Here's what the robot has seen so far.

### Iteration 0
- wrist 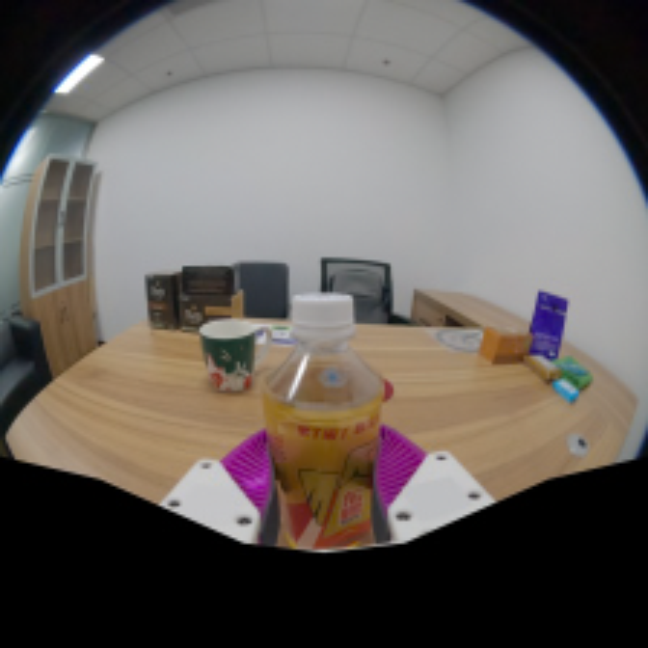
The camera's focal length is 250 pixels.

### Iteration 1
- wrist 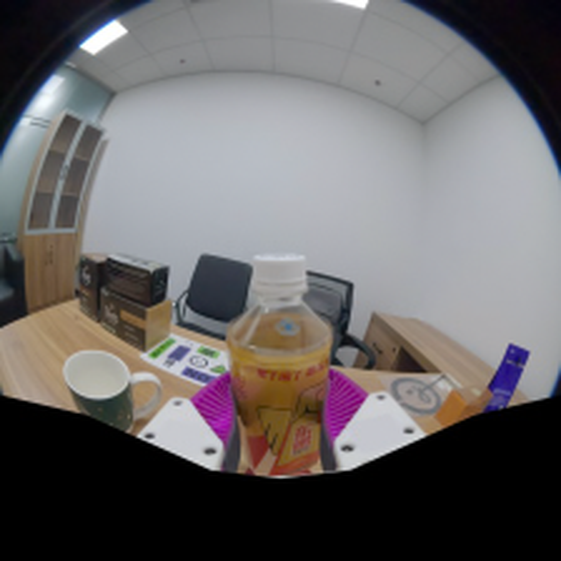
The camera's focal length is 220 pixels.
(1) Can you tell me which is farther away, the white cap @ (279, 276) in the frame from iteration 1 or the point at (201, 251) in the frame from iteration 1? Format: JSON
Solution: {"result": "point at (201, 251) in the frame from iteration 1"}
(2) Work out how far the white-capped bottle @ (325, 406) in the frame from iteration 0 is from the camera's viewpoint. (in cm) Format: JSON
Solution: {"result_cm": 9}
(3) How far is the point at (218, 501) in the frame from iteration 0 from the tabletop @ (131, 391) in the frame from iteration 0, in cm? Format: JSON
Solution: {"result_cm": 37}
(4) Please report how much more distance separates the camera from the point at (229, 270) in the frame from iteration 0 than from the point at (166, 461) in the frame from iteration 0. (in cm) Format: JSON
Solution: {"result_cm": 33}
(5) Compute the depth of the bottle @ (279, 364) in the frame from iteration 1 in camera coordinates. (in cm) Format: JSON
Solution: {"result_cm": 9}
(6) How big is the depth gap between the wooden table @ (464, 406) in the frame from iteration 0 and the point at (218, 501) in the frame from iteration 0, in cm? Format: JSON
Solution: {"result_cm": 29}
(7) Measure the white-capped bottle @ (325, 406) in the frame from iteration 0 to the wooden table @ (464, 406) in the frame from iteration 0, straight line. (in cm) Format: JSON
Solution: {"result_cm": 37}
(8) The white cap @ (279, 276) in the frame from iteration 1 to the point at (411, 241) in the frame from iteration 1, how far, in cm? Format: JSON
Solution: {"result_cm": 178}
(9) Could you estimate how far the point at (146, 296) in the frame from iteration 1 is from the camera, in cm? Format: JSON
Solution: {"result_cm": 34}
